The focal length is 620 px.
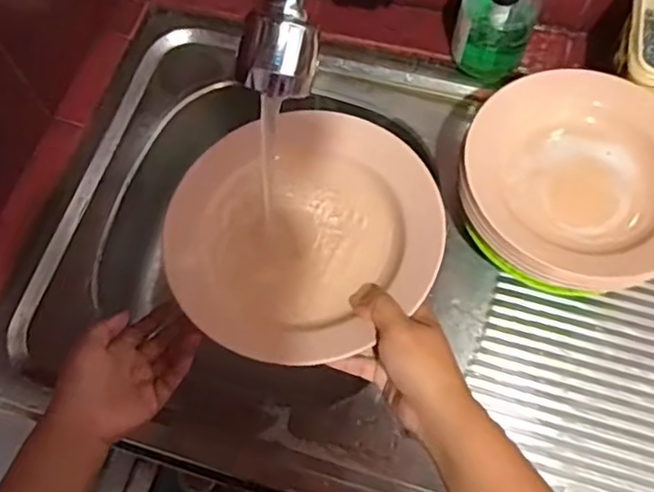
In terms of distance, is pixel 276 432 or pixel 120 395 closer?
pixel 120 395

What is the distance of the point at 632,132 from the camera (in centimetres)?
60.7

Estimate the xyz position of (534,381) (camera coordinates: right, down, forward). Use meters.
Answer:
(0.195, 0.128, 0.596)

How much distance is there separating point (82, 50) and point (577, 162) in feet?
1.81

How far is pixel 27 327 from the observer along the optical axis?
62.1 cm

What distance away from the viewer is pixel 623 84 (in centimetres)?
61.3

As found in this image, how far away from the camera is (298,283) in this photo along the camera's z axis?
50.4 cm

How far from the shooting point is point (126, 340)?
516mm

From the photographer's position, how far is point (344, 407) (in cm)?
58.3

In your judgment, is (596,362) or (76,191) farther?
(76,191)

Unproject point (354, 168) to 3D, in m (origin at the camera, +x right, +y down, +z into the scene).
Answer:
(0.023, -0.066, 0.532)

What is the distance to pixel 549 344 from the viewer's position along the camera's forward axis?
1.995 ft

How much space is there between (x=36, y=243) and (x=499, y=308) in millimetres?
480

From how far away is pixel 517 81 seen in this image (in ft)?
2.01

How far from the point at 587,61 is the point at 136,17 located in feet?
1.74

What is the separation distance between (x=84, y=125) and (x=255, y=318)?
0.36m

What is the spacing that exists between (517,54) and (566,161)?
0.16 m

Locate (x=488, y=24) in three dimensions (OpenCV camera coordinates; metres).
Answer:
(0.171, -0.236, 0.665)

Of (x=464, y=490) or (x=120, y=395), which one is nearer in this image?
(x=464, y=490)

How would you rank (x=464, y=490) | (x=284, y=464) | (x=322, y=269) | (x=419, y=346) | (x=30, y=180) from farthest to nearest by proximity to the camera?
(x=30, y=180) > (x=284, y=464) > (x=322, y=269) > (x=419, y=346) > (x=464, y=490)

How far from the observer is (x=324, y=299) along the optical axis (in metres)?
0.50

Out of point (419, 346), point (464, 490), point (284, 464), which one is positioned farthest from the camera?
point (284, 464)

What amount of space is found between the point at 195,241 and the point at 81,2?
1.186 ft
